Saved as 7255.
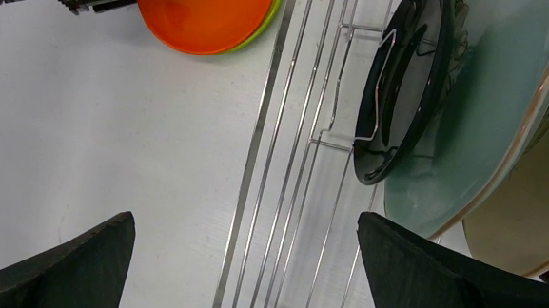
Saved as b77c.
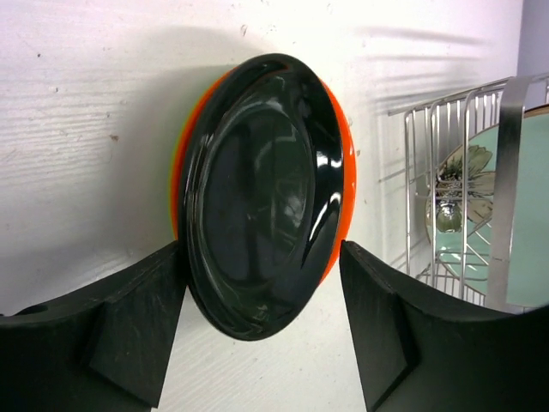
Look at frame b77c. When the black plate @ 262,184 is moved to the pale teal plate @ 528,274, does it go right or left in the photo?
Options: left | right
right

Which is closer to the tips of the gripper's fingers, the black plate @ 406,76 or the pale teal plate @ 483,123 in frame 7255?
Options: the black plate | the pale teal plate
the pale teal plate

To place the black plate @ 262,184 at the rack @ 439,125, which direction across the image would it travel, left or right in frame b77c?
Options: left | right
right

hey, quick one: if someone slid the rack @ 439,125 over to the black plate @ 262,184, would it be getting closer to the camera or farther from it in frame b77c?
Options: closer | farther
closer

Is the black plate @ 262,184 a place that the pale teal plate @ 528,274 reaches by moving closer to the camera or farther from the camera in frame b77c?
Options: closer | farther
closer

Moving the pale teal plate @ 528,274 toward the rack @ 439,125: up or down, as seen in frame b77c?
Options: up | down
up

